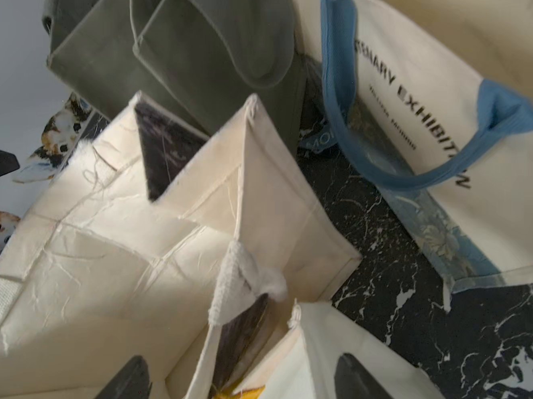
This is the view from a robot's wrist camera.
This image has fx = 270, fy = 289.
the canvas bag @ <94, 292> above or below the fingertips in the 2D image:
above
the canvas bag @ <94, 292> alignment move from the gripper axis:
158 mm left and 107 mm down
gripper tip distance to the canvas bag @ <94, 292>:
247 mm
